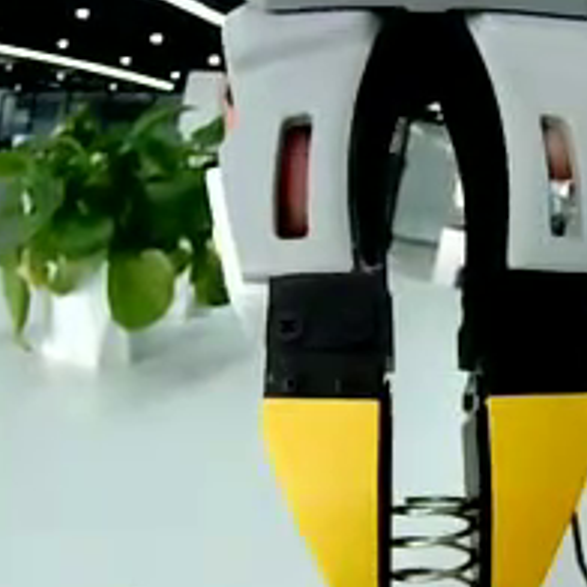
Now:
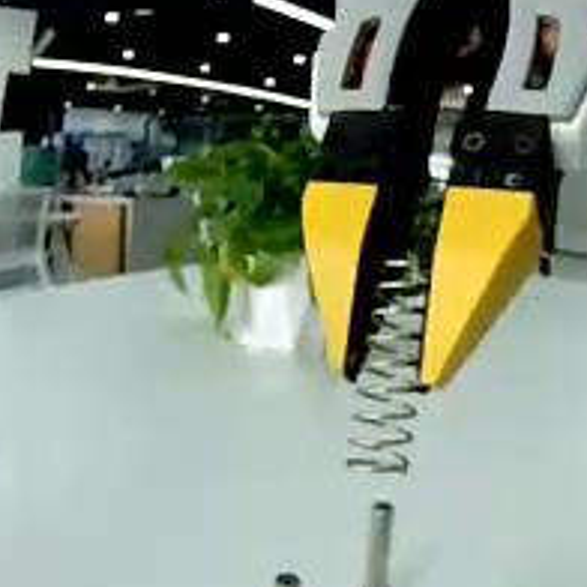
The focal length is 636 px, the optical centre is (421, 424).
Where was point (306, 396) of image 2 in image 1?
[103, 420]
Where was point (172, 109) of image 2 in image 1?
[27, 85]
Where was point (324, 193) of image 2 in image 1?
moved
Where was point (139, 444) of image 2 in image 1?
out of view
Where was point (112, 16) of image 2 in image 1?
out of view
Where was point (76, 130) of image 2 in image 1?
out of view
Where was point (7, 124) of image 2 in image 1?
out of view
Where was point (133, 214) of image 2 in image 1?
out of view
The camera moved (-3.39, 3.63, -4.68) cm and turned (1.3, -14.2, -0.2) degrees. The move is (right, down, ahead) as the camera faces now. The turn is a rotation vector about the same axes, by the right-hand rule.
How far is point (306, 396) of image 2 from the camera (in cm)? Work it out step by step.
In image 1: (103, 420)
Lens distortion: too large to triangulate
Depth: about 63.8 cm
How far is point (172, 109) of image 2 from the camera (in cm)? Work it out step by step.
In image 1: (27, 85)
Lens distortion: too large to triangulate
Depth: about 581.9 cm
